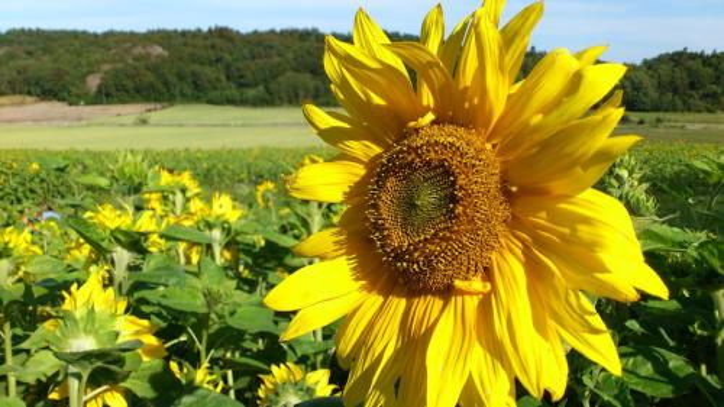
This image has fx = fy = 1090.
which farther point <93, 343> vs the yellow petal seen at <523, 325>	point <93, 343>
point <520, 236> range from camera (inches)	24.8
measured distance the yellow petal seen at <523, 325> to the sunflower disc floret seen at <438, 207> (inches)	3.9
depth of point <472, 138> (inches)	25.7
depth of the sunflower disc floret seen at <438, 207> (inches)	26.1
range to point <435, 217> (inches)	26.1
